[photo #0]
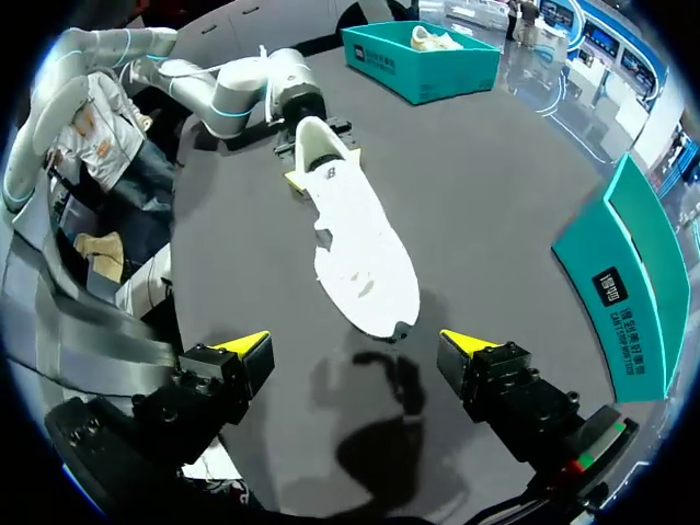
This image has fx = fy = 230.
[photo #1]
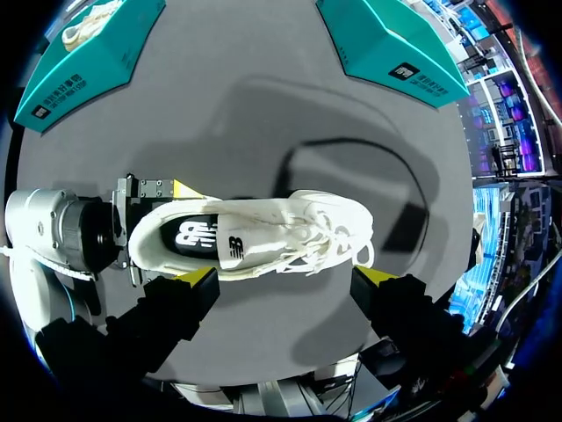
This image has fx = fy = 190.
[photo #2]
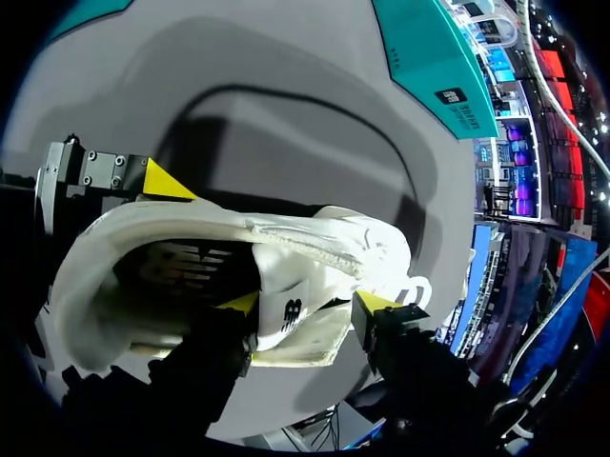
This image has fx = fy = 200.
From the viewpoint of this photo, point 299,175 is 7.4 inches away.
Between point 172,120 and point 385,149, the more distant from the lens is point 385,149.
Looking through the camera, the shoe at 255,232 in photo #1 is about 6.4 inches away.
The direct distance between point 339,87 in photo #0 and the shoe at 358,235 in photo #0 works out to 20.5 inches.
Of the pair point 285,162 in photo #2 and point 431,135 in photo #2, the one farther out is point 431,135 in photo #2.
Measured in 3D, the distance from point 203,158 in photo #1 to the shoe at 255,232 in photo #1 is 5.5 inches.
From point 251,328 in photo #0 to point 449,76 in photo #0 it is 25.0 inches.
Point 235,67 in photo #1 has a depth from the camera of 9.4 inches.
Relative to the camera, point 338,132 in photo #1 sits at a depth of 11.1 inches.
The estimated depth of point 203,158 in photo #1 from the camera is 9.2 inches.
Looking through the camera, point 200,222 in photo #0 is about 15.5 inches away.
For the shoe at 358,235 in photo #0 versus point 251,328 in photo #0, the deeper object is point 251,328 in photo #0.
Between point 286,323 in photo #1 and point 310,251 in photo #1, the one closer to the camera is point 310,251 in photo #1.
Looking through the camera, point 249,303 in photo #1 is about 9.8 inches away.
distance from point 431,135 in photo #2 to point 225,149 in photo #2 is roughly 15.2 inches
